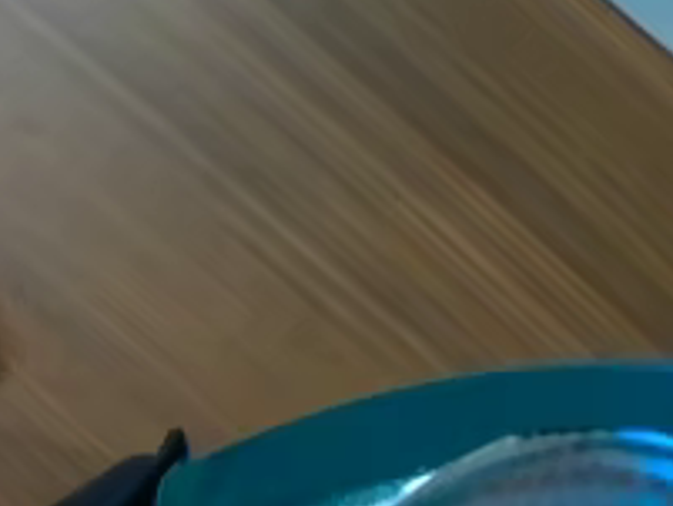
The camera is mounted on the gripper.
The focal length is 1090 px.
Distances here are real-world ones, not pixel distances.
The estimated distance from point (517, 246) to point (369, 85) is 6.0 cm.
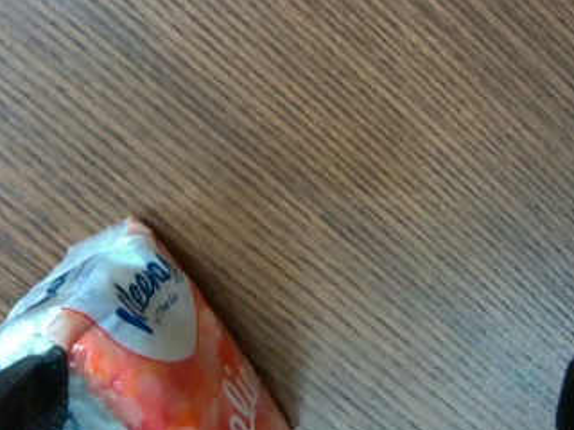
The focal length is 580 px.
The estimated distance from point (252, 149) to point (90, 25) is 4.5 cm.
